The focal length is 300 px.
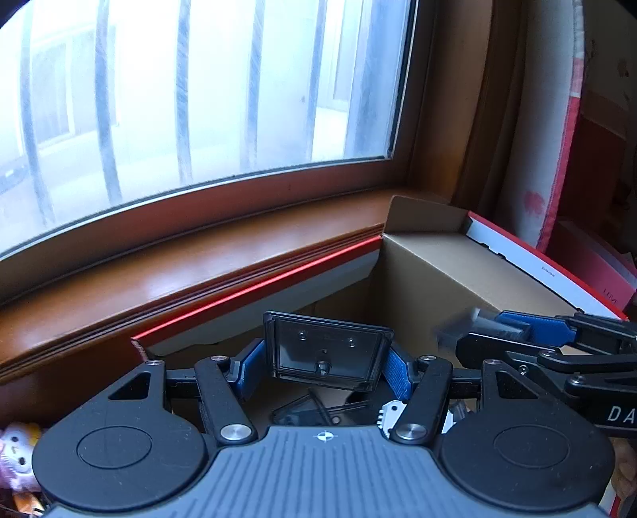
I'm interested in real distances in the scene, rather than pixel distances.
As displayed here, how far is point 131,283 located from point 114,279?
0.079 feet

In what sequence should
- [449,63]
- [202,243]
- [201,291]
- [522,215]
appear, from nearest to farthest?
[201,291], [202,243], [449,63], [522,215]

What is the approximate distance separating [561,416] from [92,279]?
1.110 ft

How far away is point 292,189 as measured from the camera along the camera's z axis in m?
0.370

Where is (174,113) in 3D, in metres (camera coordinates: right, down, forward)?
(-0.217, -0.229, 0.338)

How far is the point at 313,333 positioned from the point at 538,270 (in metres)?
0.411

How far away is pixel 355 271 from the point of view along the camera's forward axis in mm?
283

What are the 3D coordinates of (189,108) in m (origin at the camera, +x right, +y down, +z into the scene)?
(-0.198, -0.240, 0.349)

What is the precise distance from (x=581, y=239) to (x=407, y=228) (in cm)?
47.7

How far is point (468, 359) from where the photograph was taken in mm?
141

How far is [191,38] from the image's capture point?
283 millimetres

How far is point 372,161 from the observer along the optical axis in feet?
1.424

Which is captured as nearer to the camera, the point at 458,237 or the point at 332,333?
the point at 332,333

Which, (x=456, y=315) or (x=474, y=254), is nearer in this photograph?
(x=456, y=315)

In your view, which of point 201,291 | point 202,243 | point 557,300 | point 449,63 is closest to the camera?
point 201,291

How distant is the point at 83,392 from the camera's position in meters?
0.191

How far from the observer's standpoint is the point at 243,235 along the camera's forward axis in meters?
0.310

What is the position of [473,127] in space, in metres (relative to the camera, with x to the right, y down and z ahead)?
(0.227, -0.229, 0.383)

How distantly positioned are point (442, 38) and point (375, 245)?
0.382 meters

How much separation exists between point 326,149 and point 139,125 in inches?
13.51

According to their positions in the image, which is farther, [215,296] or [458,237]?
[458,237]

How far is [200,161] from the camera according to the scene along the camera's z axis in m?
0.407

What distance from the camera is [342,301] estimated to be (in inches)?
11.78
